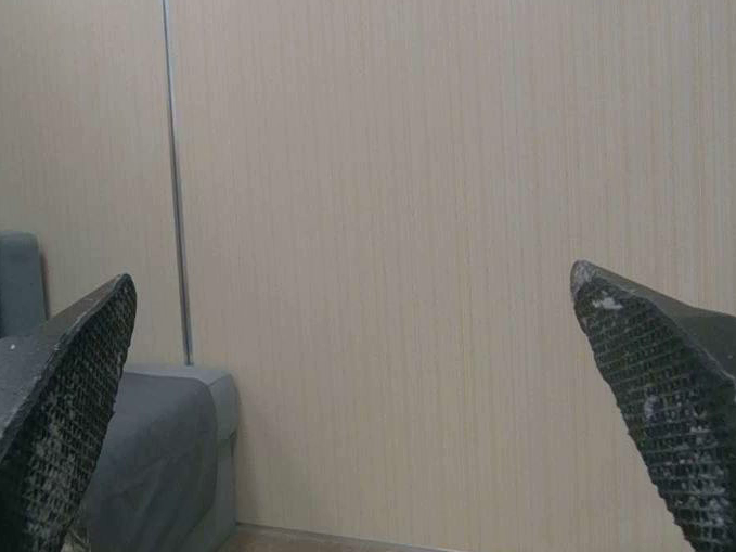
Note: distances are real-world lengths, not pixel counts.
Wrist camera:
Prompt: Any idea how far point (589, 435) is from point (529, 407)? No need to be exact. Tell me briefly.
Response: roughly 10 centimetres

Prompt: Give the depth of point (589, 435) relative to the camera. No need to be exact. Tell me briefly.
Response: Close to 98 centimetres.

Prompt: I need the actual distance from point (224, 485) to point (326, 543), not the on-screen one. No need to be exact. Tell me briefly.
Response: They're about 24 centimetres apart.

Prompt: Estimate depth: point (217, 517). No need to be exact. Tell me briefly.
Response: That's 110 centimetres.

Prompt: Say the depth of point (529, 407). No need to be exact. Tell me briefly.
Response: Somewhere near 100 centimetres.

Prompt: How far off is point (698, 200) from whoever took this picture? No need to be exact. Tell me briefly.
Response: That's 90 centimetres.

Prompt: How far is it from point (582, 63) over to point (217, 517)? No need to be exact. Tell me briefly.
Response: ~96 centimetres

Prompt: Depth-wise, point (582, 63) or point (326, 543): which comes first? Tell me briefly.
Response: It looks like point (582, 63) is nearer.

